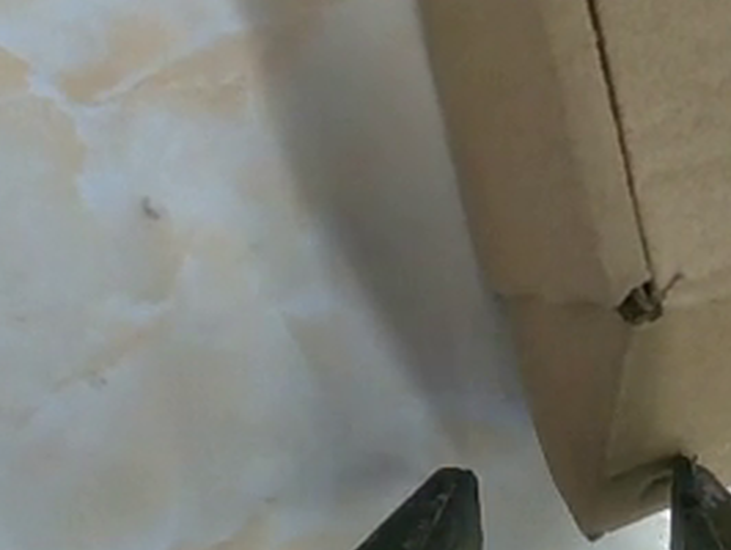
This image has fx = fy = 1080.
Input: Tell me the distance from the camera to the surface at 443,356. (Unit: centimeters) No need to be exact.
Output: Roughly 16 centimeters from the viewpoint.
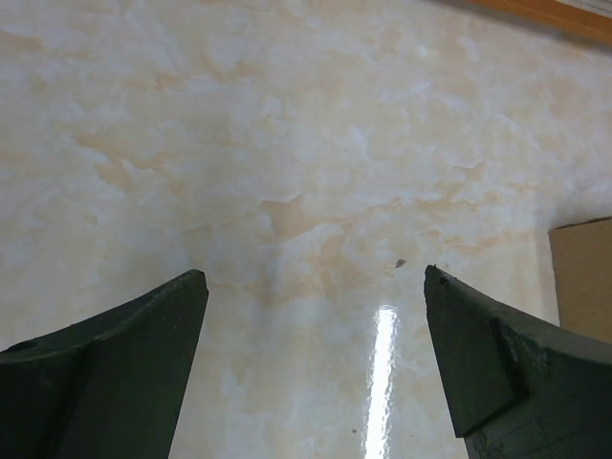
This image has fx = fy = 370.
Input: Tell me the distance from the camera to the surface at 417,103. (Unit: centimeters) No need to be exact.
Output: Roughly 29 centimeters from the viewpoint.
